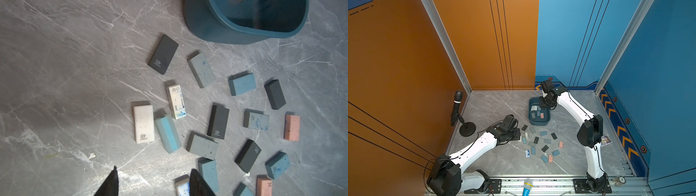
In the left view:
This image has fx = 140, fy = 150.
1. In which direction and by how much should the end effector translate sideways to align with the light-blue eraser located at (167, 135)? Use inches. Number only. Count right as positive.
0.6
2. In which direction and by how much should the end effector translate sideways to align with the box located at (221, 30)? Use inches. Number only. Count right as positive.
3.0
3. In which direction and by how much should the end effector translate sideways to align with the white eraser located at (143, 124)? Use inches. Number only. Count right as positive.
-0.6
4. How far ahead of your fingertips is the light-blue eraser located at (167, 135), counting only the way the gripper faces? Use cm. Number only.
8.2
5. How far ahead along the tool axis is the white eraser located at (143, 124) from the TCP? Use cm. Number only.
8.4
